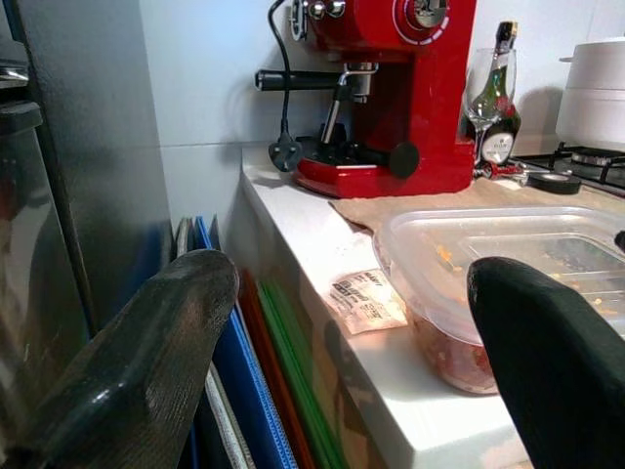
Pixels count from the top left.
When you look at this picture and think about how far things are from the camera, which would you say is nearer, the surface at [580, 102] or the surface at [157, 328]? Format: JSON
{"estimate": "surface at [157, 328]"}

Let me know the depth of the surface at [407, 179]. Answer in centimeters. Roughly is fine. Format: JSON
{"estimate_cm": 56}

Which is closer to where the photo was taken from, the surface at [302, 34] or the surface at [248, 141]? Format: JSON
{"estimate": "surface at [302, 34]"}

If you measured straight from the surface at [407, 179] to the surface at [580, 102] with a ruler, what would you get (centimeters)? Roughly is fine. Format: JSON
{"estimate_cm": 40}

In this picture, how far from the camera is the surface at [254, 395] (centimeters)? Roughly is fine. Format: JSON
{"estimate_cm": 33}

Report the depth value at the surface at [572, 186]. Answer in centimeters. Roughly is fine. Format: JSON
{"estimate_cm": 59}

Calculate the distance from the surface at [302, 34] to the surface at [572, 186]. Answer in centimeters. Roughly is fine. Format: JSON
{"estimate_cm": 45}

